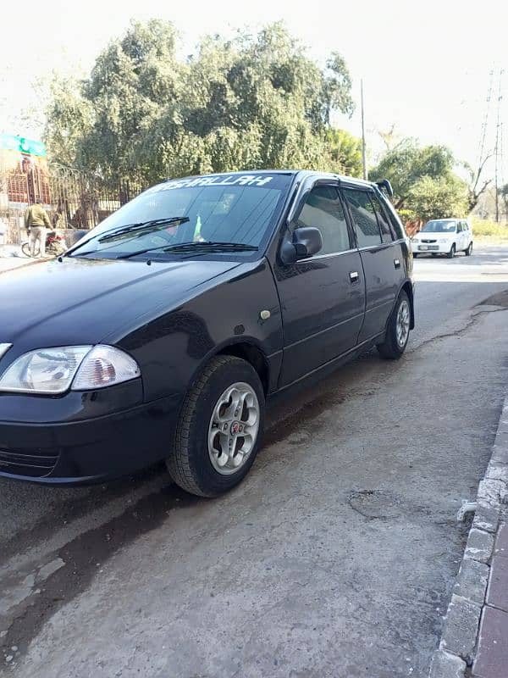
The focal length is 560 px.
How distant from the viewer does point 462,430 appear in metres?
3.91

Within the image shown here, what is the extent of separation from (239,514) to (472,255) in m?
23.1

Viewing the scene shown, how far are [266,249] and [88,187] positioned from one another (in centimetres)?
2025

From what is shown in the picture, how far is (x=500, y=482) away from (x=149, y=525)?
181 cm

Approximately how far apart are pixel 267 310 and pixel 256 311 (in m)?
0.11

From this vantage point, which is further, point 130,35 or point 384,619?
point 130,35

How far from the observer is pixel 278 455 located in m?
3.57

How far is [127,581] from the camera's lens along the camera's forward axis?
2.38m

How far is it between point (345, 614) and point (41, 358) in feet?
5.27

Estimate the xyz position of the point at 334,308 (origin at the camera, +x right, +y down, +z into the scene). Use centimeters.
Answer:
(57, -21, 397)

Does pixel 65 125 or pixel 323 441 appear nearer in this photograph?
pixel 323 441

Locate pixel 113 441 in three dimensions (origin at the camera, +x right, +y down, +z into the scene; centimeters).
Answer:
(-61, 44, 242)

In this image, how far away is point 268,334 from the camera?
10.5 ft

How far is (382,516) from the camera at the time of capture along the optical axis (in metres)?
2.82

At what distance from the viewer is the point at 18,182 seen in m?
20.4

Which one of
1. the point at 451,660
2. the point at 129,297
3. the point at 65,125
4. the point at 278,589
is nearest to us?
the point at 451,660

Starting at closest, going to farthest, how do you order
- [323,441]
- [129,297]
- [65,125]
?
1. [129,297]
2. [323,441]
3. [65,125]

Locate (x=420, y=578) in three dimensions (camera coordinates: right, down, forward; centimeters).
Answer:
(69, 100, 233)

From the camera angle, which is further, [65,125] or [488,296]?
[65,125]

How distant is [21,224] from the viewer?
798 inches

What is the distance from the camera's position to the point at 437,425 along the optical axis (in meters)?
4.03

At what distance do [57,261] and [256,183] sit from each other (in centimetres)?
146

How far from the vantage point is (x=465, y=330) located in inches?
290
